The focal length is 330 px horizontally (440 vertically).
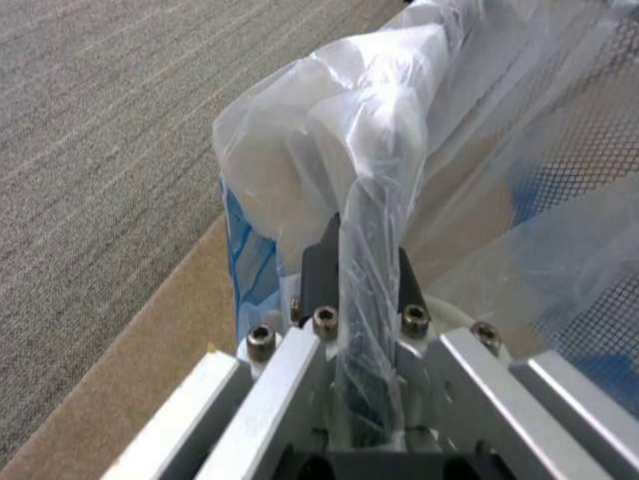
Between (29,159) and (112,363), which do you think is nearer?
(112,363)

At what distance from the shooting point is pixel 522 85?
17.1 cm

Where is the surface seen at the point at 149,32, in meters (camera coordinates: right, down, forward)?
(-0.372, -0.347, 0.704)

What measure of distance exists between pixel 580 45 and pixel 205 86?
65.2 cm

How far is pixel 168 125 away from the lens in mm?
601

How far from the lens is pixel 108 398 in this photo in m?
0.39

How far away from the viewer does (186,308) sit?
0.47m

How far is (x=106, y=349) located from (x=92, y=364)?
0.02 m

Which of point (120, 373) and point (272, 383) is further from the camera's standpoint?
point (120, 373)

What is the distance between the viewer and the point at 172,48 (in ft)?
2.29

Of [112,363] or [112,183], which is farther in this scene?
[112,183]

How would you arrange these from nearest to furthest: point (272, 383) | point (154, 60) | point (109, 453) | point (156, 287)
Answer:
point (272, 383)
point (109, 453)
point (156, 287)
point (154, 60)

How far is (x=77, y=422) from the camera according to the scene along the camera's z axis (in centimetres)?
37.4

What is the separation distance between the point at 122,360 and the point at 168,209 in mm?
192

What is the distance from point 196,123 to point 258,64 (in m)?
0.21

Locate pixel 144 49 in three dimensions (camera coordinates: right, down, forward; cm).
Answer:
(-36.6, -30.5, 67.4)

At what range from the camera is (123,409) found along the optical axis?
0.39 meters

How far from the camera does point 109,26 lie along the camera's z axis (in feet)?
2.23

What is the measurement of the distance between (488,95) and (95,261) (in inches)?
20.15

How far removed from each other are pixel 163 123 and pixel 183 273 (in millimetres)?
246

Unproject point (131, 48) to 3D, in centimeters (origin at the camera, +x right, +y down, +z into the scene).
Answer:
(-39.0, -30.4, 66.6)

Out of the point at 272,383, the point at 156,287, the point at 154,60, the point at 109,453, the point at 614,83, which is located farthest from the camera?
the point at 154,60

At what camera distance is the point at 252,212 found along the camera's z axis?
17.8cm
